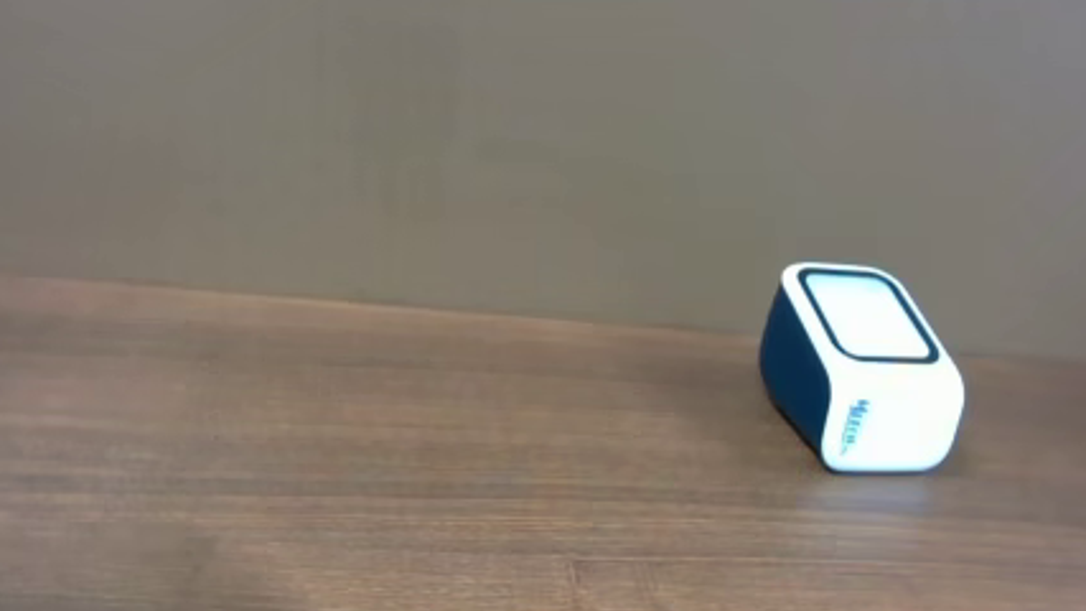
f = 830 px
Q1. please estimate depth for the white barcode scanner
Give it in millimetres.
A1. 462

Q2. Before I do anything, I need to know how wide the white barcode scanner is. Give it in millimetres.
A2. 116

